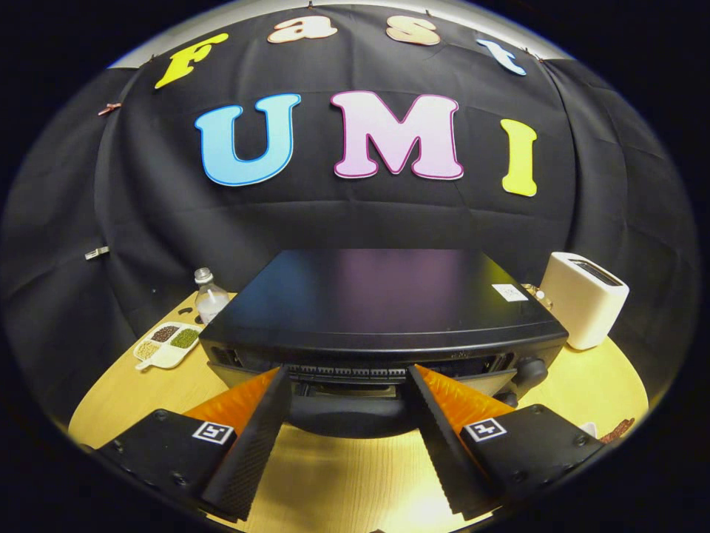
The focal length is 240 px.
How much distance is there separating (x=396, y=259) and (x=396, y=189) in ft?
1.28

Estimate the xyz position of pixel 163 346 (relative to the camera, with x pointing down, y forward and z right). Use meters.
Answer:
(0.190, 0.369, -0.407)

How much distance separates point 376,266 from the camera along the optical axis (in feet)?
0.95

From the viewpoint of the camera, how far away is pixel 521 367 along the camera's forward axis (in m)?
0.15

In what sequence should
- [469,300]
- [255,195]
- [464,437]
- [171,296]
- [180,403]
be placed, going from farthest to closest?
[171,296], [255,195], [180,403], [469,300], [464,437]

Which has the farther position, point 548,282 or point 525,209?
point 525,209

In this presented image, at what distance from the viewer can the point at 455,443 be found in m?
0.06

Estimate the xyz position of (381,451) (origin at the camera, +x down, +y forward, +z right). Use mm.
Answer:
(245, 199, 34)

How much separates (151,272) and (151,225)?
0.651 feet

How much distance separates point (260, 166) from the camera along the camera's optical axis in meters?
0.58

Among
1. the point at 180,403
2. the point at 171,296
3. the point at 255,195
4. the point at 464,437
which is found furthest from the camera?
the point at 171,296

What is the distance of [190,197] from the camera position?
1.902 feet

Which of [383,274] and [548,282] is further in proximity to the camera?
[548,282]

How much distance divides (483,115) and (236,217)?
2.736 feet

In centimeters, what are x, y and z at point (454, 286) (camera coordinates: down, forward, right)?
(2.2, 23.6, 10.3)

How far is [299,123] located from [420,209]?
43.4cm

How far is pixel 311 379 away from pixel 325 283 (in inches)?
4.73

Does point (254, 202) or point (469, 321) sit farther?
point (254, 202)

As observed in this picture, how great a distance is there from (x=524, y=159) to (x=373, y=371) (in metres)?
0.84

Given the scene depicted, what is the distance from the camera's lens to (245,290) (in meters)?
0.24

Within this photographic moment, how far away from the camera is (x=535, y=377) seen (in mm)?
142

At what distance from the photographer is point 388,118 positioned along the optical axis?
1.772ft

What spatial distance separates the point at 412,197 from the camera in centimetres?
62.9
